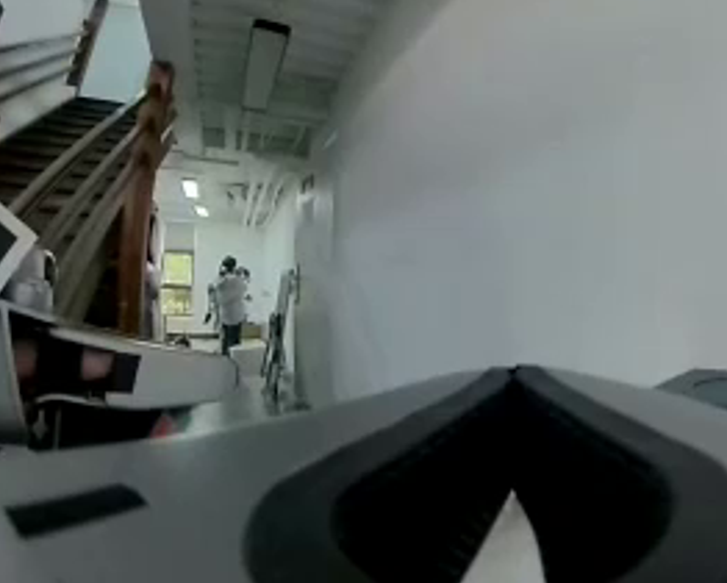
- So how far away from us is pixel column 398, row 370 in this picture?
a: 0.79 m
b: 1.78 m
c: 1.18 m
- b
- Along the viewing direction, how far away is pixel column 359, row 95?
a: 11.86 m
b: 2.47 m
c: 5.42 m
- b
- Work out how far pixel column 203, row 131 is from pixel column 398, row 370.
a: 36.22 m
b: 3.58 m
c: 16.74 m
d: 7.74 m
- b
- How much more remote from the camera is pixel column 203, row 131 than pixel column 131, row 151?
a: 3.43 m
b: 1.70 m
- b
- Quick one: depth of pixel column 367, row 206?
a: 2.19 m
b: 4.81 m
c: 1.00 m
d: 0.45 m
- a
